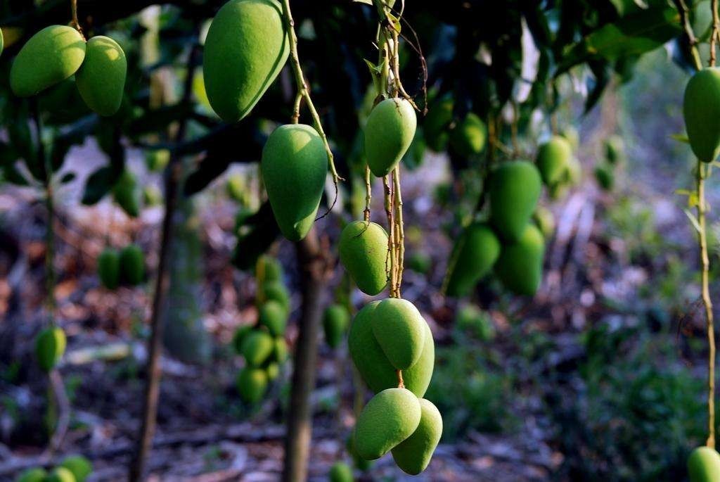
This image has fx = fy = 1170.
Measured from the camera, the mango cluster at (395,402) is 1.154 m away.
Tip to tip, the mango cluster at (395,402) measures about 0.175 m.
